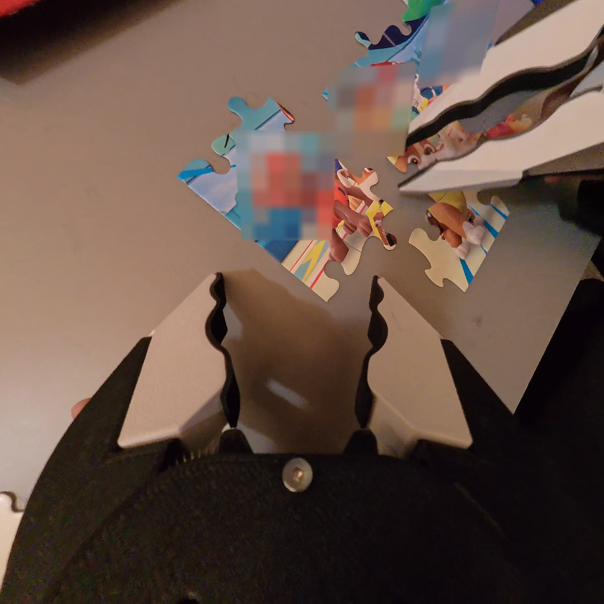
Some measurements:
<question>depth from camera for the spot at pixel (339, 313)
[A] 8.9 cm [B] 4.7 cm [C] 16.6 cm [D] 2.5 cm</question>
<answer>[C]</answer>
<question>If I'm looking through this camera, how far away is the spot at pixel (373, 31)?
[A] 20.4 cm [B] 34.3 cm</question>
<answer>[A]</answer>
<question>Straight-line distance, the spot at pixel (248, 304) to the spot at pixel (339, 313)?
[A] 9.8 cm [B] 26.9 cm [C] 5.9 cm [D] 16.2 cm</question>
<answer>[C]</answer>
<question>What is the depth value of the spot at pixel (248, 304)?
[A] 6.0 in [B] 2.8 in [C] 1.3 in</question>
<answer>[A]</answer>
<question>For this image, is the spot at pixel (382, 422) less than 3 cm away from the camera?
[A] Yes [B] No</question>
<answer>[B]</answer>
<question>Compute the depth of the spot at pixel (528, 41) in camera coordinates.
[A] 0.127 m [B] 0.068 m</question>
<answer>[A]</answer>
